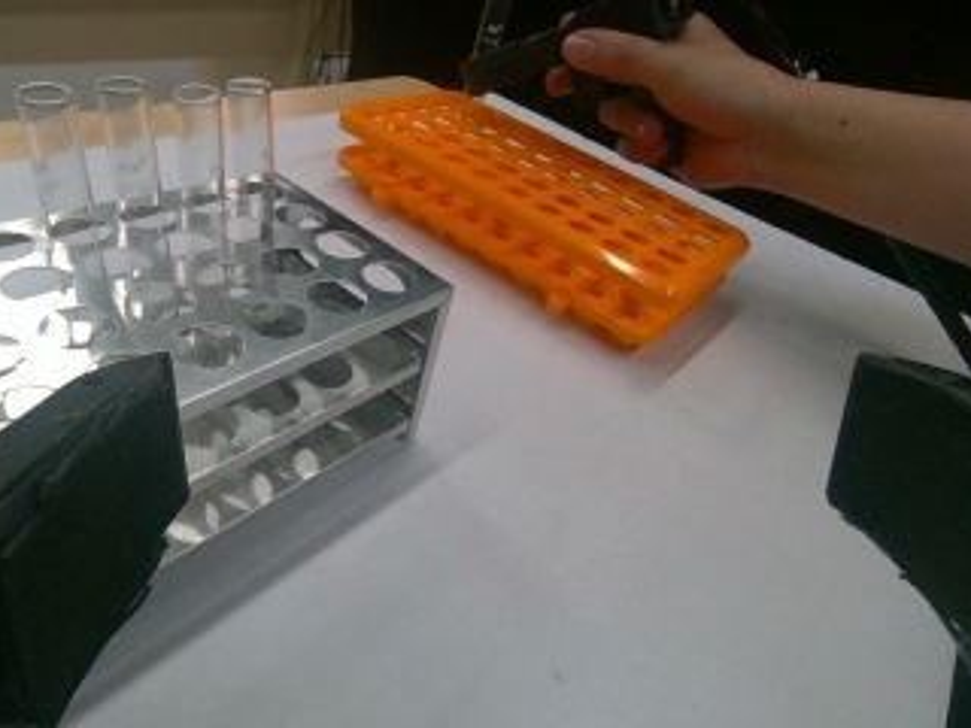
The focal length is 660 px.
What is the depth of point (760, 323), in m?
0.414
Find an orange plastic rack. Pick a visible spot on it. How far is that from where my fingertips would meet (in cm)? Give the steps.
Where the fingertips would meet: pixel (495, 375), depth ≈ 11.2 cm
Orange plastic rack: pixel (599, 241), depth ≈ 34.4 cm
Forward = object depth − fingertip depth = 34.4 − 11.2 = 23.2 cm
Right of the fingertips ≈ 7.5 cm
Down from the fingertips ≈ -6.6 cm
Distance = √(forward² + right² + down²) = √(23.2² + 7.5² + (-6.6)²) = 25.3 cm
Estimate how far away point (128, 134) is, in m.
0.203
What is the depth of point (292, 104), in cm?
59.0
